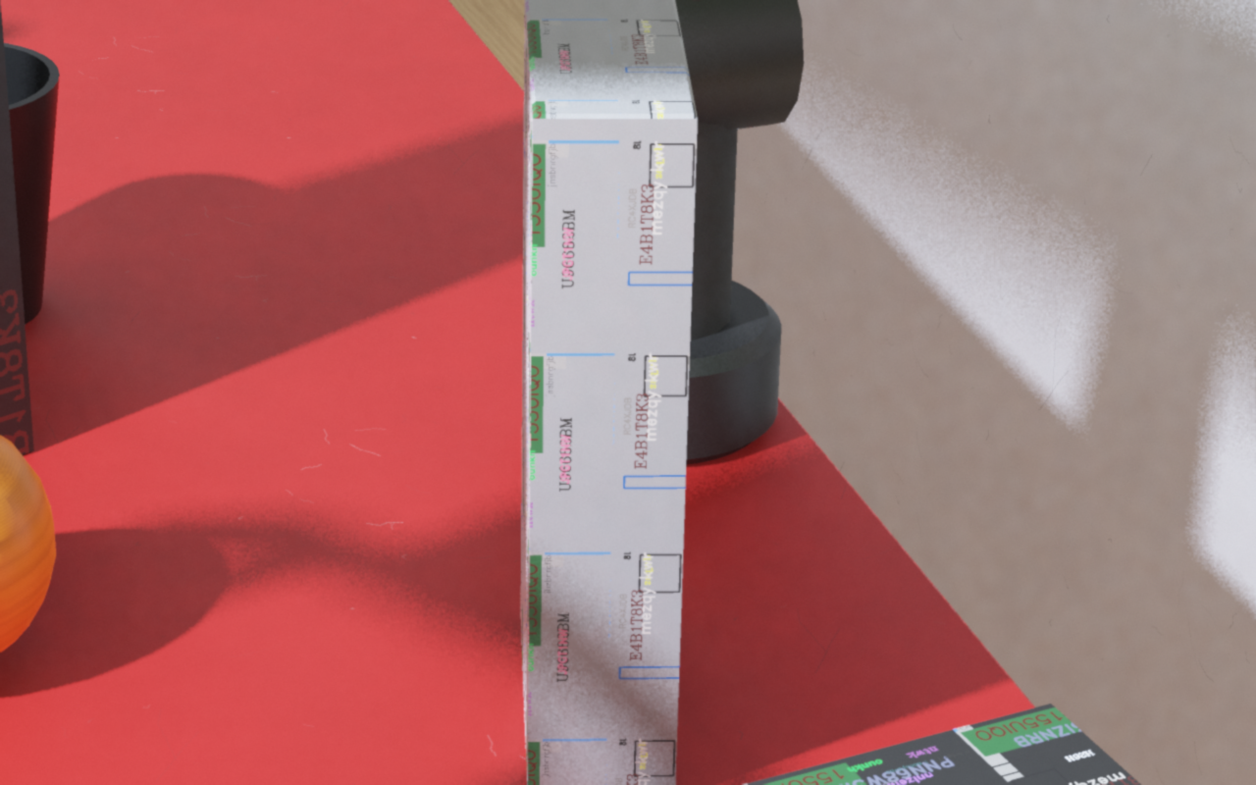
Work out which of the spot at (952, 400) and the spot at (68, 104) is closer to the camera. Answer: It looks like the spot at (68, 104) is nearer.
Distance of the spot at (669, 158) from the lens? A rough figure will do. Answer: Estimated at 27 in.
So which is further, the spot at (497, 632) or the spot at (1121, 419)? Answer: The more distant is the spot at (1121, 419).
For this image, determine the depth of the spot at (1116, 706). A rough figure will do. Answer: Depth: 62 in.
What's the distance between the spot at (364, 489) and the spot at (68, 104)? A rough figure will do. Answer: Looks like 13 in.
